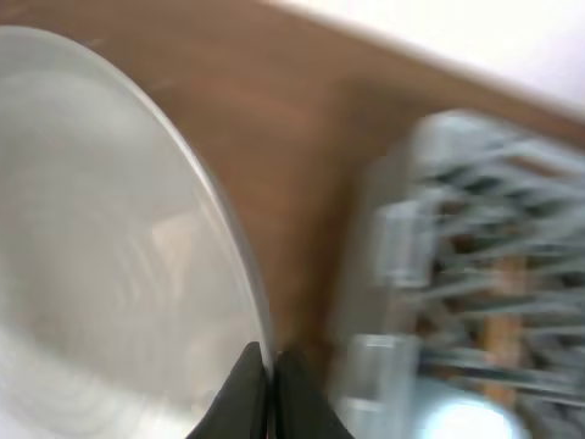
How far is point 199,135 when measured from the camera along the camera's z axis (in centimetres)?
34.9

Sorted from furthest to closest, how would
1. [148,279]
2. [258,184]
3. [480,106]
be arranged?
[480,106] > [258,184] > [148,279]

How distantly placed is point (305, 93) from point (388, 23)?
12.6 cm

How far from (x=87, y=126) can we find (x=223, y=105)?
267 mm

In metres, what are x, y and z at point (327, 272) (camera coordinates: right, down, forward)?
(0.029, 0.045, 0.338)

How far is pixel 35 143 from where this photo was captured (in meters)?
0.114

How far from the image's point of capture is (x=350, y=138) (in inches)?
15.12

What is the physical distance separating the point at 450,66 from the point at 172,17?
0.299 meters

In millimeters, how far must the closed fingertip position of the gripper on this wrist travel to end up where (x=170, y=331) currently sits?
30

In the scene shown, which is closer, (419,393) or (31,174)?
(31,174)

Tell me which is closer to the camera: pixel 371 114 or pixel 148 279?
pixel 148 279

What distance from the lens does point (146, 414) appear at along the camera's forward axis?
108 mm

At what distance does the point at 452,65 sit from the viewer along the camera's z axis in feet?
1.455

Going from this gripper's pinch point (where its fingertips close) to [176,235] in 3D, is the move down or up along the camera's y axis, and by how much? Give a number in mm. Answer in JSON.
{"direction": "up", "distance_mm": 30}

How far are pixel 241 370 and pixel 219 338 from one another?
0.028 meters

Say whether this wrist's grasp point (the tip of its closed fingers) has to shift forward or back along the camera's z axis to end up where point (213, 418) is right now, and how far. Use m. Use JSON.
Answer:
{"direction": "back", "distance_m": 0.035}

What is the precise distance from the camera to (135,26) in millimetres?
368

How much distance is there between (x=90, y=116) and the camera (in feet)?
0.355

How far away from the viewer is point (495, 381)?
0.325 metres

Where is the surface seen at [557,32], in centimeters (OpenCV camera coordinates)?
(25.1, -17.8, 39.0)

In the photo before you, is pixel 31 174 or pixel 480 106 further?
pixel 480 106

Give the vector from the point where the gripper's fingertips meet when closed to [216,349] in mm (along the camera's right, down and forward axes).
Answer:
(-13, -1, 8)

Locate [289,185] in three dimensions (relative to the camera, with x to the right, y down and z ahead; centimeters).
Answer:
(-0.3, -3.0, 35.4)

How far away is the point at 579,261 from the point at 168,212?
371 millimetres

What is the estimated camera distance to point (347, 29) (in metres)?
0.424

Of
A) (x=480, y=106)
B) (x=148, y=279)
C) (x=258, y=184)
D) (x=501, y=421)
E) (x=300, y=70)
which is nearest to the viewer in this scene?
(x=148, y=279)

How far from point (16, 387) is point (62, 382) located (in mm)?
18
